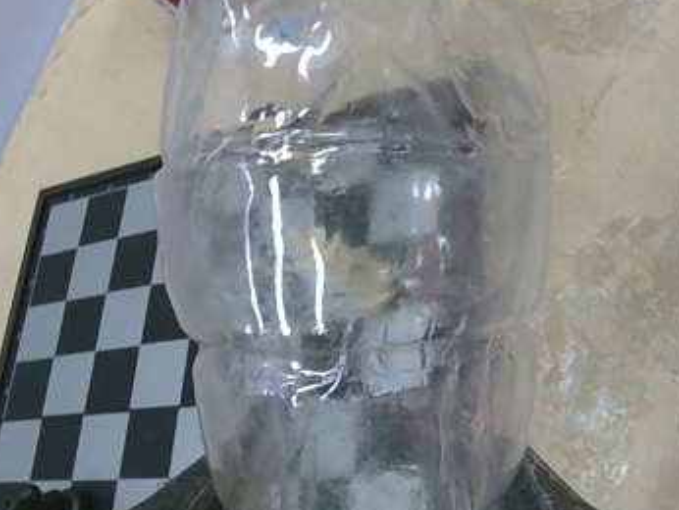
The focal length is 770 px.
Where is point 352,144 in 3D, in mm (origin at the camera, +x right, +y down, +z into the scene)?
(2, -12, 88)

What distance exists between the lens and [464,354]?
0.09m

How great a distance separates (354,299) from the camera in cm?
8.8

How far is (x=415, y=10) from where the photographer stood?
9.2cm

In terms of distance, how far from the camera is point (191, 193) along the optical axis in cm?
9.6

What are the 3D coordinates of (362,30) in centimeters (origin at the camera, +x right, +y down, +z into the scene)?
(0.3, -2.6, 9.1)

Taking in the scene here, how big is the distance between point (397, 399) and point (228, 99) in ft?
0.13

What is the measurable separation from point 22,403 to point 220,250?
0.42 meters

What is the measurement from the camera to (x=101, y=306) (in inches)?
18.04

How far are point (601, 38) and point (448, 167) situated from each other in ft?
1.03

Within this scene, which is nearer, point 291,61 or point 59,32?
point 291,61

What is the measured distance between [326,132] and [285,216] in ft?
0.04

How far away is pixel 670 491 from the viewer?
269 millimetres

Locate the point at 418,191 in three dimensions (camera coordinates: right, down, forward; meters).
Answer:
(0.009, -0.007, 0.088)

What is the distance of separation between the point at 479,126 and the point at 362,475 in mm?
44

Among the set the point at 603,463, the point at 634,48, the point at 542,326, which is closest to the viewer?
the point at 603,463

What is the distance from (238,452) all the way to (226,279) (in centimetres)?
2.2

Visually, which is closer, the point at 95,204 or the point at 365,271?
the point at 365,271

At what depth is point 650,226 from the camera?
31.5cm

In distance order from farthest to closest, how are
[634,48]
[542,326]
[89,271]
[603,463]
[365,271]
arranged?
[89,271] → [634,48] → [542,326] → [603,463] → [365,271]

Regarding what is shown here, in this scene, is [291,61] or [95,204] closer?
[291,61]

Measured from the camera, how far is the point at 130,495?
388 mm

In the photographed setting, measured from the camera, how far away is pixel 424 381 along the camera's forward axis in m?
0.09
